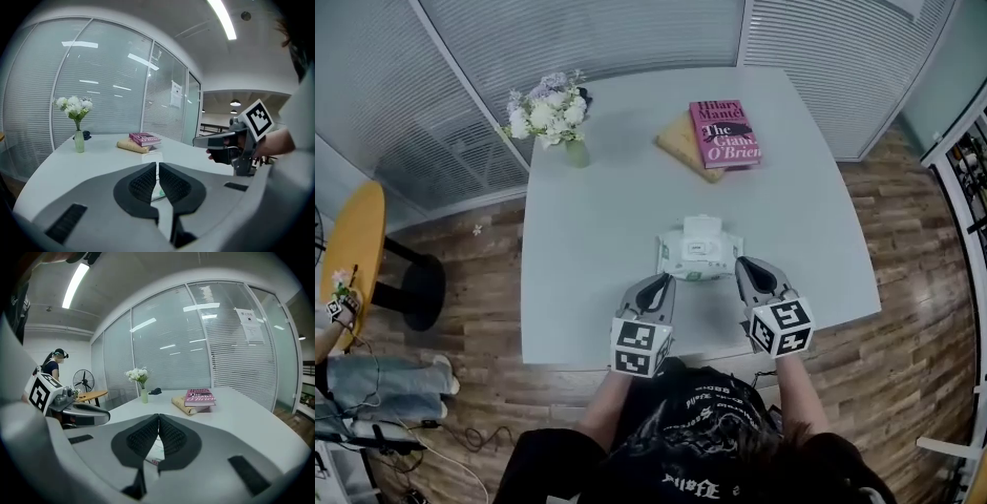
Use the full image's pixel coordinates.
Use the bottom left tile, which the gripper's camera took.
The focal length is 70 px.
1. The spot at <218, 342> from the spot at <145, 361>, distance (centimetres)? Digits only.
101.4
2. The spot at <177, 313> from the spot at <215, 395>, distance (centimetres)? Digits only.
109.9
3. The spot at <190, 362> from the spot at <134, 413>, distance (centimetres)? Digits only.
79.4
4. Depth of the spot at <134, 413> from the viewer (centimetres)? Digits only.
45.1
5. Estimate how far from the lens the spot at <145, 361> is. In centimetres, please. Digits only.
112.3
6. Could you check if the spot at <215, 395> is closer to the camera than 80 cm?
Yep
